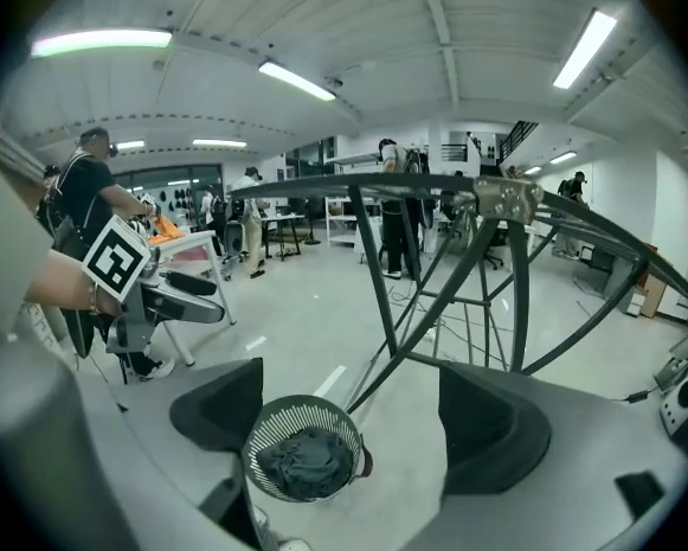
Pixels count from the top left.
Question: what is distance of the surface at (x=410, y=397) to the camera
Answer: 77.0 cm

Question: Looking at this photo, what's the depth of the surface at (x=303, y=311)?
Answer: 159.3 cm

Question: What is the depth value of the surface at (x=360, y=128)?
Answer: 331.6 cm

